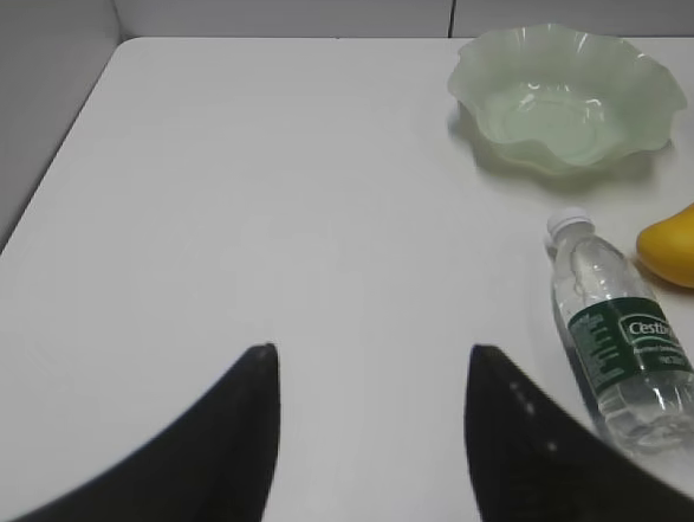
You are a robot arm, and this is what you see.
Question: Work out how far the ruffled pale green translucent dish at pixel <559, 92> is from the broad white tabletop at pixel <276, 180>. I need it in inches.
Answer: 12.3

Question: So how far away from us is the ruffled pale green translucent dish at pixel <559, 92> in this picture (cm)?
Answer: 59.8

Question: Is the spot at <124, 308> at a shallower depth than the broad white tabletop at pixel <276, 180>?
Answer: Yep

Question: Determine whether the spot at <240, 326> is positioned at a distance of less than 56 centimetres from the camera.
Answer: Yep

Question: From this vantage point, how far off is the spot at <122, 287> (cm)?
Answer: 44.2

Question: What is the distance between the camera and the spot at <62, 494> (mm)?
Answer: 345

